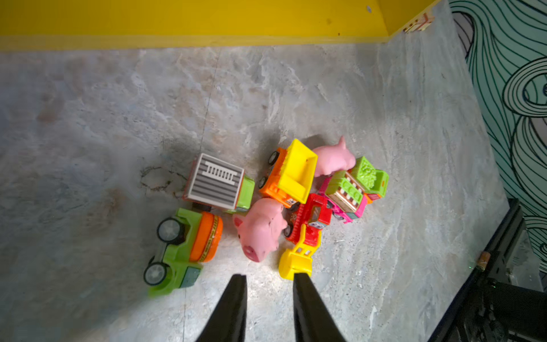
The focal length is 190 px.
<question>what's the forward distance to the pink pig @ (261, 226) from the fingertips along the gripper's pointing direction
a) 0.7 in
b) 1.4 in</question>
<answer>b</answer>
